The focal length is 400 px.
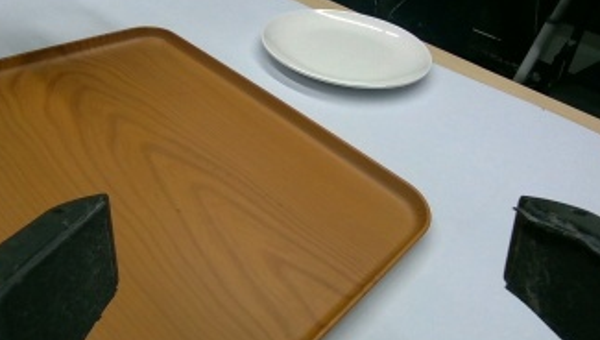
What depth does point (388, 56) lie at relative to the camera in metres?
0.494

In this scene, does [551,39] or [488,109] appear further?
[551,39]

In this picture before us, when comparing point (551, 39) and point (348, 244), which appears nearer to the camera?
point (348, 244)

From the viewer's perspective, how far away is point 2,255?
0.191 feet

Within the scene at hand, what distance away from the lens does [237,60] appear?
17.72 inches

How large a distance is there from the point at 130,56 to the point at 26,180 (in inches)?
7.66

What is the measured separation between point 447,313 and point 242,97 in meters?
0.255

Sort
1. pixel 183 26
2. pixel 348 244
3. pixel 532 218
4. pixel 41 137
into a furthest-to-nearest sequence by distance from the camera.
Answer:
pixel 183 26, pixel 41 137, pixel 348 244, pixel 532 218

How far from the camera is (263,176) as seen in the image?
12.13 inches

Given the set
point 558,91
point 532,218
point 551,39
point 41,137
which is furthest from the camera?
point 551,39

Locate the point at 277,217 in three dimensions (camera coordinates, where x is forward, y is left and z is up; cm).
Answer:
(27.9, 1.6, -3.3)

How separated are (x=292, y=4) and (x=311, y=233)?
1.413 ft

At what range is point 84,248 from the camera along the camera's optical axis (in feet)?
0.228

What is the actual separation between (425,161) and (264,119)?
0.146 metres

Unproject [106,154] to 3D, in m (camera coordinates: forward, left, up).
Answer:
(0.300, 0.149, 0.012)

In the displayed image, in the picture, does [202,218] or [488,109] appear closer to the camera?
[202,218]

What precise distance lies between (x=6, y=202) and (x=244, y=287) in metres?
0.171

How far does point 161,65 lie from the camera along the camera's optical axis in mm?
410

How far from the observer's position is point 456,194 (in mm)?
331

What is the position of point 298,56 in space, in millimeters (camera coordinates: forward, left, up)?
(470, 3, 131)

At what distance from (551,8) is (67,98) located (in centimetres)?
193.1

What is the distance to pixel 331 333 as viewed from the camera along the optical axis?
0.225m

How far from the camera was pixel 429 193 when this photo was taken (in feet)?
1.074
